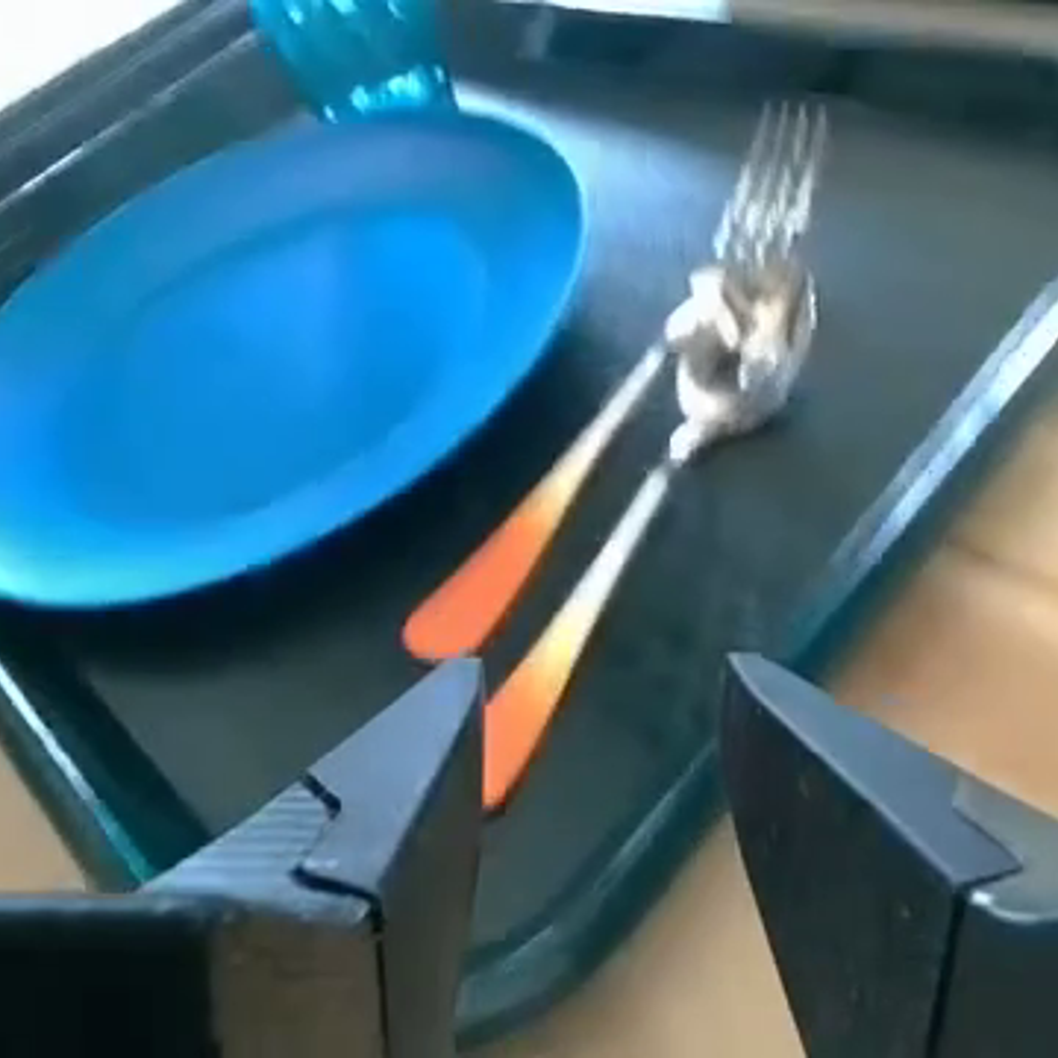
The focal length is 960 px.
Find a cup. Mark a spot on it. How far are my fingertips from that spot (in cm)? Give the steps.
Where the fingertips would meet: pixel (612, 697), depth ≈ 10.9 cm
Cup: pixel (351, 54), depth ≈ 41.0 cm
Ahead = object depth − fingertip depth = 41.0 − 10.9 = 30.1 cm
Right of the fingertips ≈ -8.3 cm
Down from the fingertips ≈ -22.5 cm
Total distance = √(ahead² + right² + down²) = √(30.1² + (-8.3)² + (-22.5)²) = 38.5 cm
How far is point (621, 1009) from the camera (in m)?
0.18
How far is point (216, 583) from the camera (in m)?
0.25
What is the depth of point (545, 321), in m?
0.28
